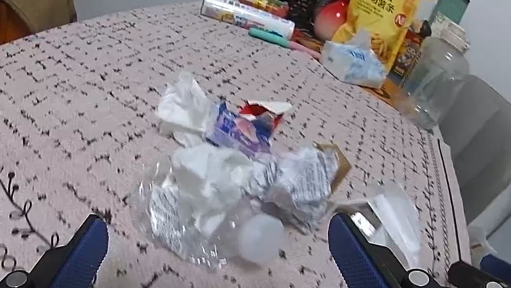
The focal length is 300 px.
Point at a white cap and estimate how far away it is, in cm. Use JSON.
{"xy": [259, 240], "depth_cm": 17.3}
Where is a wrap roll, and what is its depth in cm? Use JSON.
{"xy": [246, 16], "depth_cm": 59.8}
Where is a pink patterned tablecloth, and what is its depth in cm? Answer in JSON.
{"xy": [28, 125], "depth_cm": 24.2}
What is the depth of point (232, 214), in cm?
18.2
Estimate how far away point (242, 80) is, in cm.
42.7
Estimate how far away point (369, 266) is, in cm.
7.8
